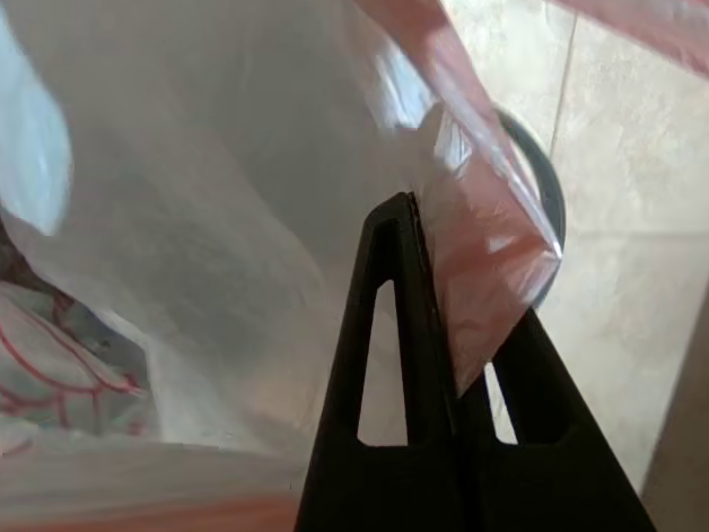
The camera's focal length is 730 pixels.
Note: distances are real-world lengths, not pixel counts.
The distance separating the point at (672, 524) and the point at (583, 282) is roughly 34 cm.
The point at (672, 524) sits 78 cm from the camera.
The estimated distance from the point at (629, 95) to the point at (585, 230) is 12 cm.
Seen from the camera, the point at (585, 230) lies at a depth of 61 cm.
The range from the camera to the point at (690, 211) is 62 cm.
